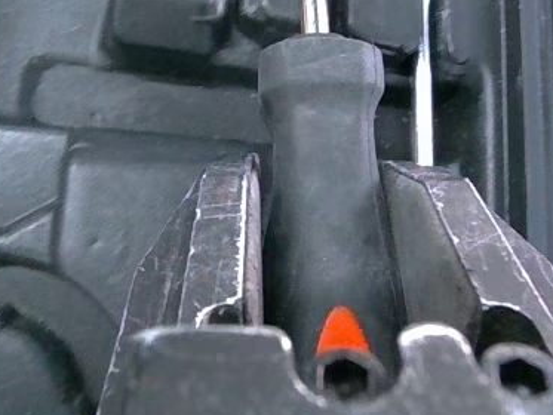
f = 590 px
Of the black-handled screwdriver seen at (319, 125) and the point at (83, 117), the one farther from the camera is the point at (83, 117).
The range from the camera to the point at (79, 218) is one hundred nine millimetres.
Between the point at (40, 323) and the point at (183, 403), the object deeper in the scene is the point at (40, 323).
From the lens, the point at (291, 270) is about eighty-seven millimetres away.
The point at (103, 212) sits one hundred nine millimetres from the camera.
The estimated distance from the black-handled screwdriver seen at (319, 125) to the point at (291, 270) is twenty-three millimetres.
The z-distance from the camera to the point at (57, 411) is one hundred four millimetres.
